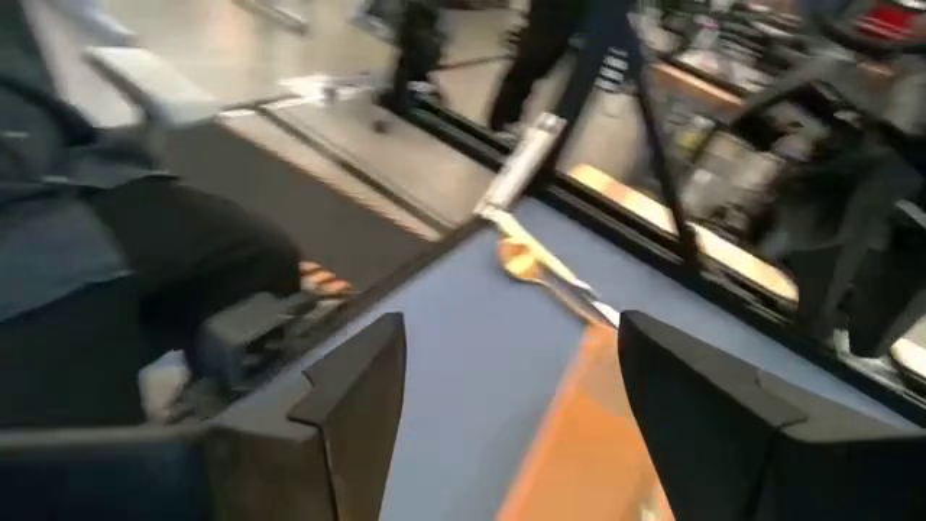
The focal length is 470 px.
How far in front of the end effector tip, along its axis, is the gold spoon in millimetres? Roughly is fine. Just the number.
=> 354
Relative to the gripper, how far over to the left or right is the gold spoon in millimetres? Roughly is fine. Just the number. Positive means right.
=> +45
